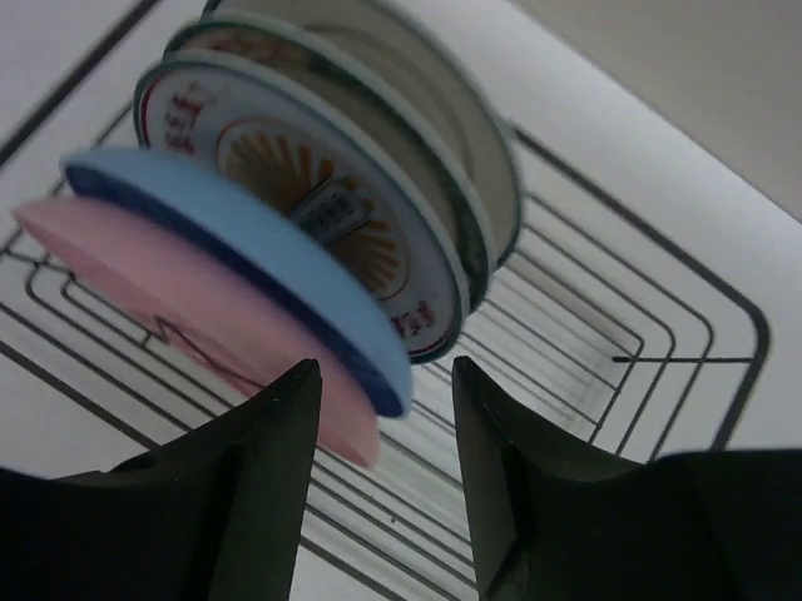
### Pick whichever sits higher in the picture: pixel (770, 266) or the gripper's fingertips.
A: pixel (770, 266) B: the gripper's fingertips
A: pixel (770, 266)

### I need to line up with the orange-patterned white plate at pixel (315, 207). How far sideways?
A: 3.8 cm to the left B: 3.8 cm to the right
A: 3.8 cm to the left

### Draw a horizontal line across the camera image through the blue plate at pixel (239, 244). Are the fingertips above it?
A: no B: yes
A: no

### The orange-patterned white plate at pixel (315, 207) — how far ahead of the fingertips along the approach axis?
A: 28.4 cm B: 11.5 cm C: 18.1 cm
B: 11.5 cm

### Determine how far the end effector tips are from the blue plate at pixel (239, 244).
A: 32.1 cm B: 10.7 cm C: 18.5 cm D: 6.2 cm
D: 6.2 cm

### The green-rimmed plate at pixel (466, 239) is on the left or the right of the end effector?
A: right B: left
A: right

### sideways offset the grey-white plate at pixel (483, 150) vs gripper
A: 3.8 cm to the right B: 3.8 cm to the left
A: 3.8 cm to the right

